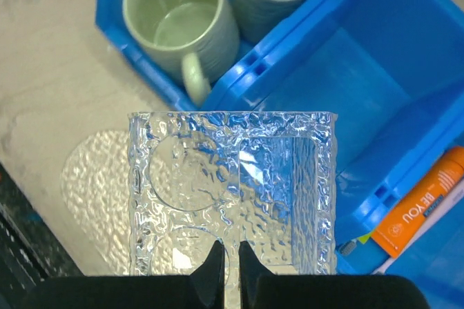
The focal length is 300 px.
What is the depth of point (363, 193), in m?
0.255
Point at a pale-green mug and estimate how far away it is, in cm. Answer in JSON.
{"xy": [184, 30], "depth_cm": 34.9}
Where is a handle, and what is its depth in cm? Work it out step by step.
Location: (197, 84)
Endpoints: (184, 56), (203, 100)
Apparent span = √((203 − 184)² + (100 − 56)²) = 48 px
Real span ≈ 4.2 cm
Distance from the camera = focal length × real span ÷ apparent span = 300 × 4.2 ÷ 48 = 26.2 cm
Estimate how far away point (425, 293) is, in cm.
3.2
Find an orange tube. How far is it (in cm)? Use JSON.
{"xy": [402, 222], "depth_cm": 33.8}
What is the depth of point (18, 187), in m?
0.334
